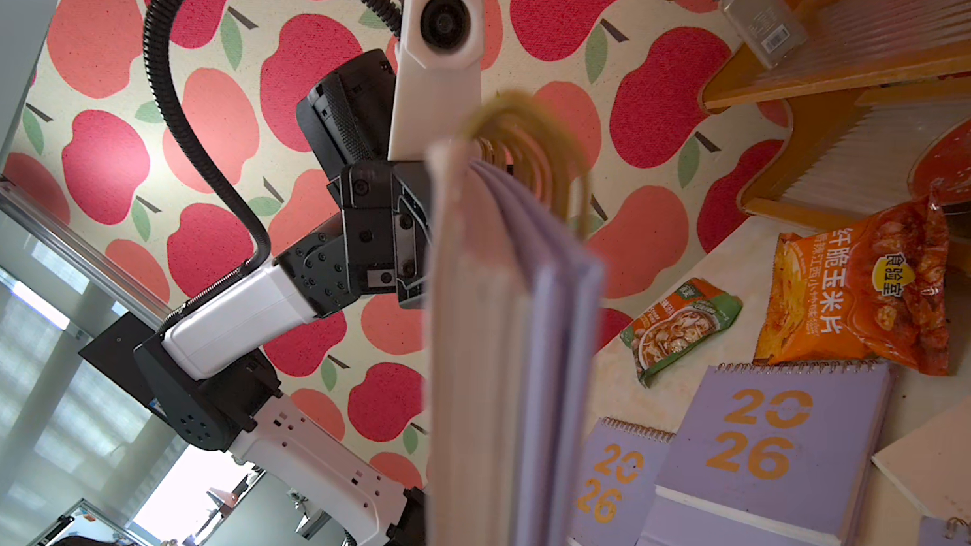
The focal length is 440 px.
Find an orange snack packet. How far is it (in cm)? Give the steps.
Position in the image: (859, 278)
Opposite edges: (851, 358), (860, 220)
Apparent span = √((860 - 851)² + (358 - 220)²) = 138 px
Physical span ≈ 10.6 cm
Depth = focal length · physical span / apparent span = 440 · 10.6 / 138 = 33.8 cm
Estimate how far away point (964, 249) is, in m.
0.322
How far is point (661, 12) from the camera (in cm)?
59.9
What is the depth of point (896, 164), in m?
0.453
